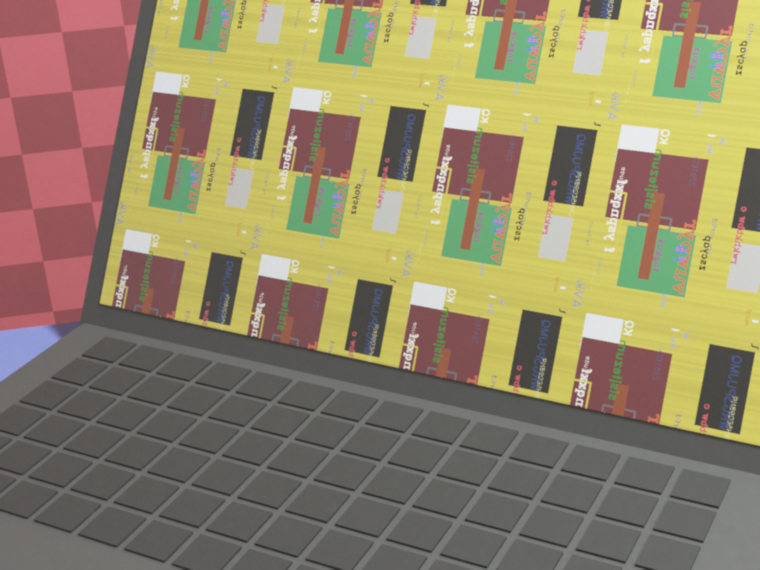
[request] How far back from the lens is the spot at pixel column 555, row 325 (metres)? Round it.
[reply] 0.47 metres
[request] Estimate how far from the lens the spot at pixel column 569, row 469 is. Measure in metres. Round it.
[reply] 0.44 metres
[request] How far from the camera would you say the spot at pixel column 150, row 484 is (metres)? Round it.
[reply] 0.45 metres
[request] How far is the spot at pixel column 434, row 2 from where the picture was taken (metres)? Round it.
[reply] 0.50 metres
